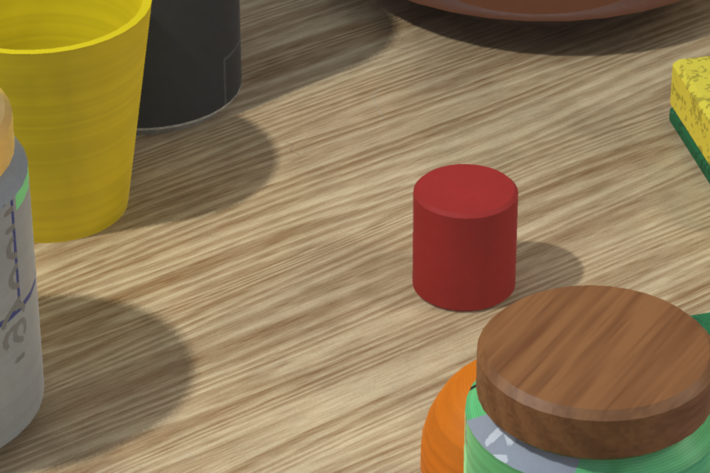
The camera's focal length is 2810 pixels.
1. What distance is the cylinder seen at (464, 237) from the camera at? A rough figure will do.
927 mm
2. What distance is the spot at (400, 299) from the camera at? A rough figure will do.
950 mm
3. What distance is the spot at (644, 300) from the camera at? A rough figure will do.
724 mm
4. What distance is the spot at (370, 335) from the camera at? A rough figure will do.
931 mm
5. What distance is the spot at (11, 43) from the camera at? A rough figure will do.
1003 mm
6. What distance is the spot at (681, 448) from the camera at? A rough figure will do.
696 mm
